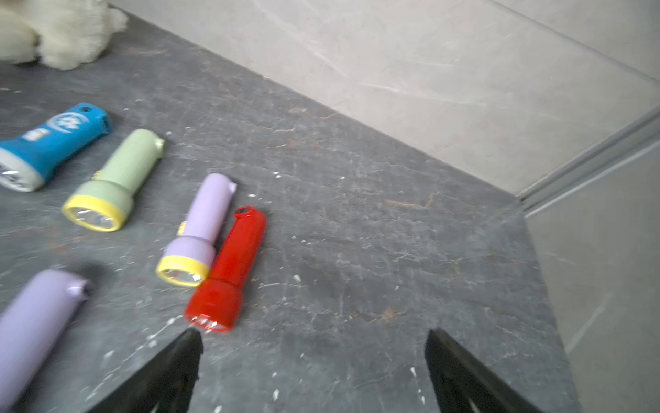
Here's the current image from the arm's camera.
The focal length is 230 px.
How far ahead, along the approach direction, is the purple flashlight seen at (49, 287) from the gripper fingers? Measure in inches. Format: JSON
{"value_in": 3.2}

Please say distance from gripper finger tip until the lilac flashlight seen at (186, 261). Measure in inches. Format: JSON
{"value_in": 6.7}

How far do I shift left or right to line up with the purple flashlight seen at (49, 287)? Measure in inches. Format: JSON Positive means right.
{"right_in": -8.9}

